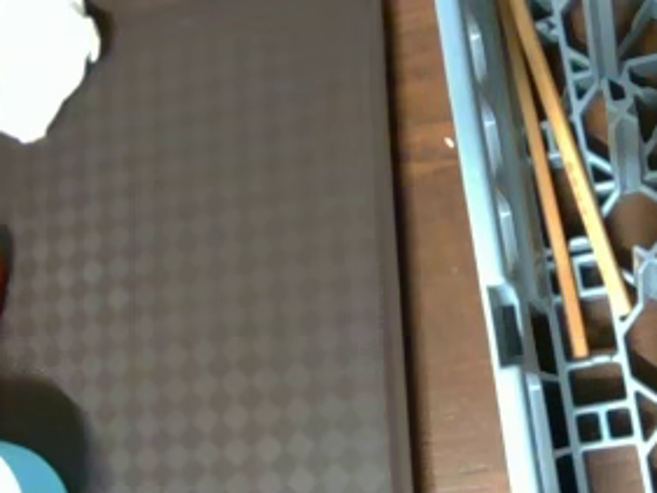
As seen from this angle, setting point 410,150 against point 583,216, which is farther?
point 410,150

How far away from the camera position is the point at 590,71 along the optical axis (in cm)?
34.3

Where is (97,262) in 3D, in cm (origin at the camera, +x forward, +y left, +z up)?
(45.5, 12.8, -1.0)

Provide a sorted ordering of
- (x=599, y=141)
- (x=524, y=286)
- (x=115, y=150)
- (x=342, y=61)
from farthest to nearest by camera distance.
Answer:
(x=115, y=150) → (x=342, y=61) → (x=599, y=141) → (x=524, y=286)

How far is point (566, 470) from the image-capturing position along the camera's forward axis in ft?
1.014

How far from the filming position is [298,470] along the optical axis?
37.9cm

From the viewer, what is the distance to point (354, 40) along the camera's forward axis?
1.377 ft

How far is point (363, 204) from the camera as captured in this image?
0.397 m

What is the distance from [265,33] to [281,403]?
0.673ft

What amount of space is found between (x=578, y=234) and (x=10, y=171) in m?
0.344

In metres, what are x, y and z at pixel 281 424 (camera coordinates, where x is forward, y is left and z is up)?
(0.389, 0.023, -0.090)

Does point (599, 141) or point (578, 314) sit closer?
point (578, 314)

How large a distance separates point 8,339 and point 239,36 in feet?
0.721

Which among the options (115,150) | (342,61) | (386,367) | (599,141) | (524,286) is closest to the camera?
(524,286)

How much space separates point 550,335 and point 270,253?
0.158 meters

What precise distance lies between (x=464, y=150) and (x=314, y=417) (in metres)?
0.170

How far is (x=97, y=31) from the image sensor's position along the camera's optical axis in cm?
47.5

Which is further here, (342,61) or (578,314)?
(342,61)

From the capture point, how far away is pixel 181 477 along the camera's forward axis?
405 millimetres

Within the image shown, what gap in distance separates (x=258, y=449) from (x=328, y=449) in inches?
1.51

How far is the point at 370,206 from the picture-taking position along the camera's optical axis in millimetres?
395

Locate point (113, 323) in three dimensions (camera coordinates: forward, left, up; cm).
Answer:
(44.2, 11.7, -4.4)

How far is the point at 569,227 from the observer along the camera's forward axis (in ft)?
1.105
